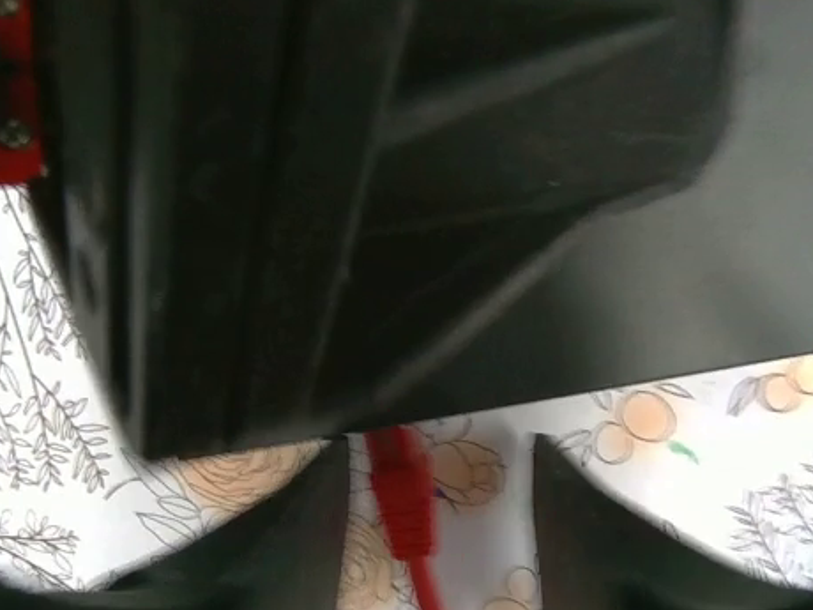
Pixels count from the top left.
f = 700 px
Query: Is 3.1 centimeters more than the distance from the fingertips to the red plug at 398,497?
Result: Yes
